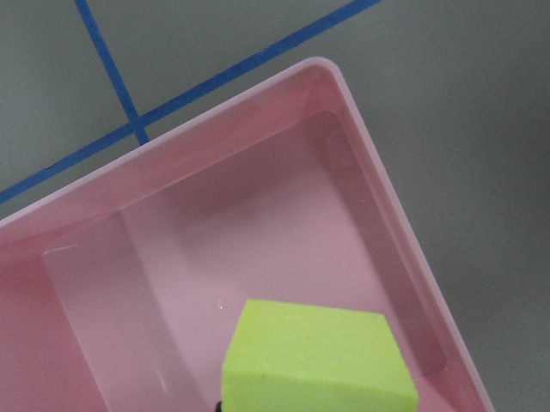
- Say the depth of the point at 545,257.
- 28.5 centimeters
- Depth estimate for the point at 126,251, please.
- 35.5 centimeters
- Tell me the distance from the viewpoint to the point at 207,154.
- 29.9 centimeters
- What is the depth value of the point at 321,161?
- 31.1 centimeters
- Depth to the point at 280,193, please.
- 32.0 centimeters
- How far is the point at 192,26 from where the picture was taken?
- 32.7 centimeters
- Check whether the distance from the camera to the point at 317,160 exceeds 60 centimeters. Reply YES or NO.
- NO
